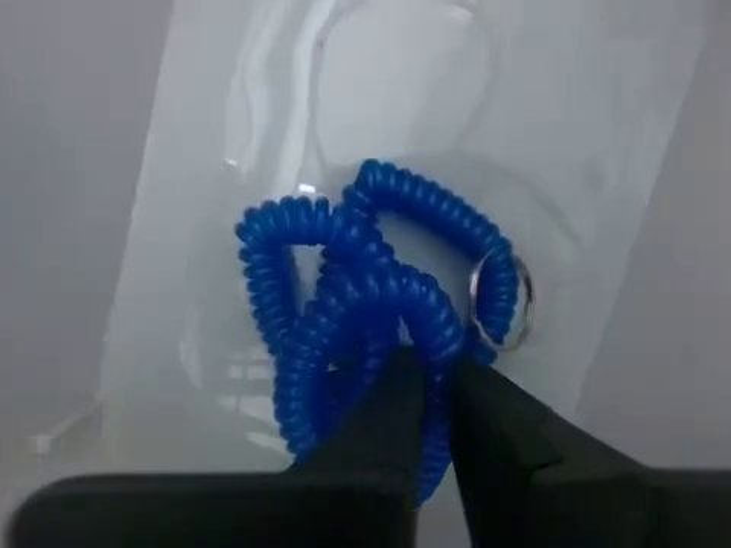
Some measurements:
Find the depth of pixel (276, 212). 10.9 centimetres from the camera.
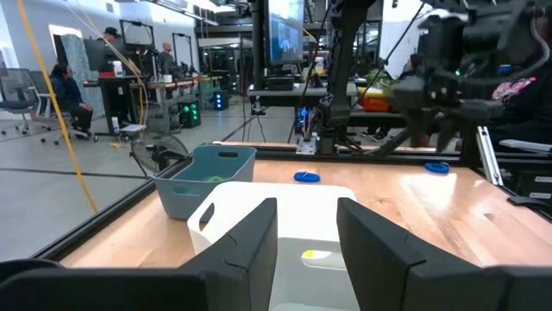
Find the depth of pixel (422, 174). 66.0 centimetres from the camera.
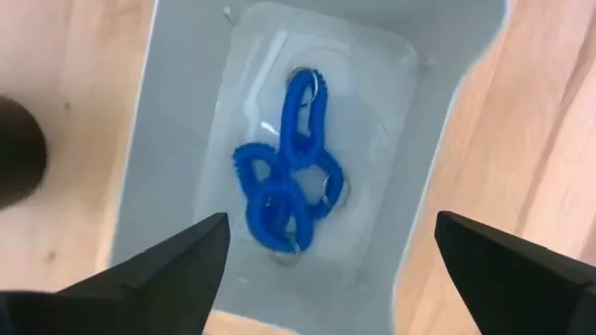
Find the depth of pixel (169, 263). 7.0 centimetres from the camera.
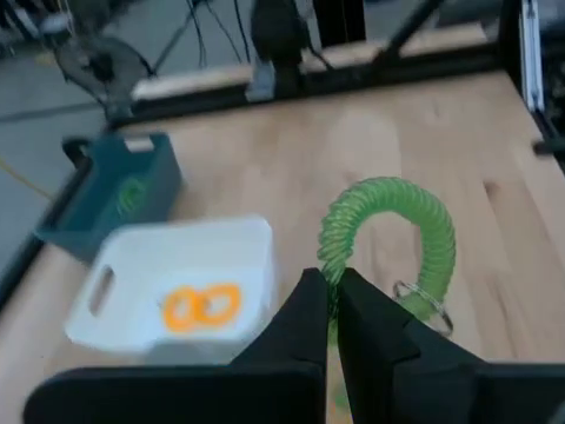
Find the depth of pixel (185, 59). 305.3 centimetres from the camera.
